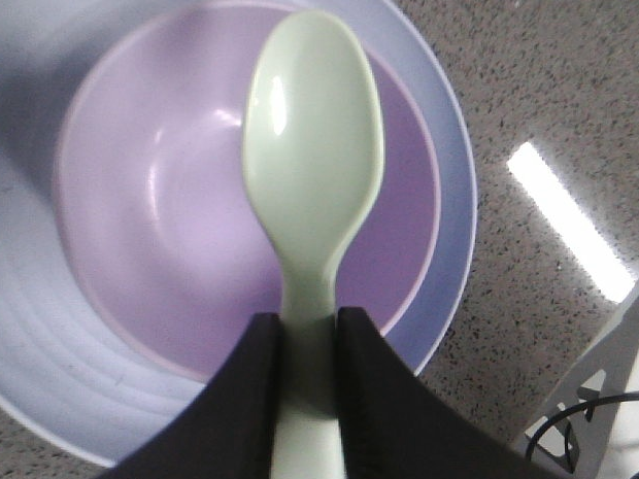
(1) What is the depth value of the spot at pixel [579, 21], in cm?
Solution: Estimated at 28.3 centimeters.
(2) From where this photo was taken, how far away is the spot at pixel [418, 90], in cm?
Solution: It's 24.1 centimeters away.
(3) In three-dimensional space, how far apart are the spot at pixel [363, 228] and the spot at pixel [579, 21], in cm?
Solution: Roughly 18.0 centimeters.
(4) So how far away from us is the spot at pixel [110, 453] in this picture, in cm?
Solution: Roughly 18.2 centimeters.
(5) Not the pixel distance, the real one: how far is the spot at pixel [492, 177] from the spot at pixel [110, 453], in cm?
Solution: The distance is about 20.9 centimeters.
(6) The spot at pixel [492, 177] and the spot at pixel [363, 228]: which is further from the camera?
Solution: I'd go with the spot at pixel [492, 177].
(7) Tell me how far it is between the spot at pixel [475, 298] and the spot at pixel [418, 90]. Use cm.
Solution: I get 10.6 centimeters.
